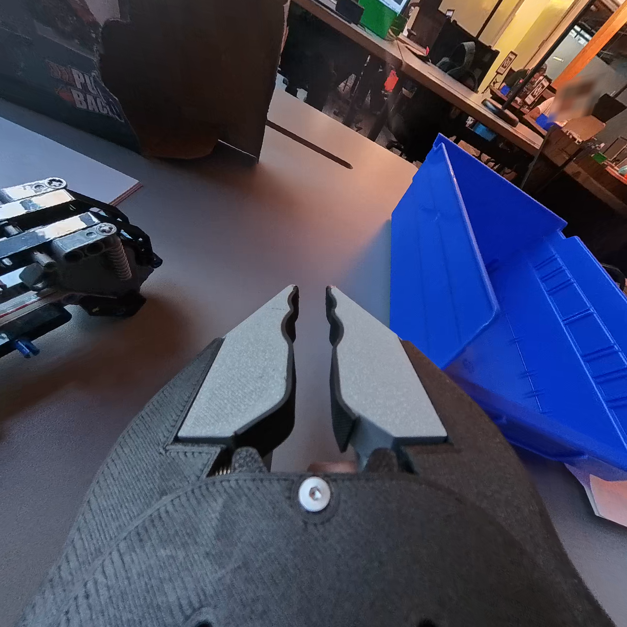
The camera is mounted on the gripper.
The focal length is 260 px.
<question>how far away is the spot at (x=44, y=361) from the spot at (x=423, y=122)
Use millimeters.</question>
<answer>Just about 2301 mm.</answer>
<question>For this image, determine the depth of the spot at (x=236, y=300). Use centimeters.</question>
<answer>Close to 19.6 cm.</answer>
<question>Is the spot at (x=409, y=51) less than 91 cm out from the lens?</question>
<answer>No</answer>
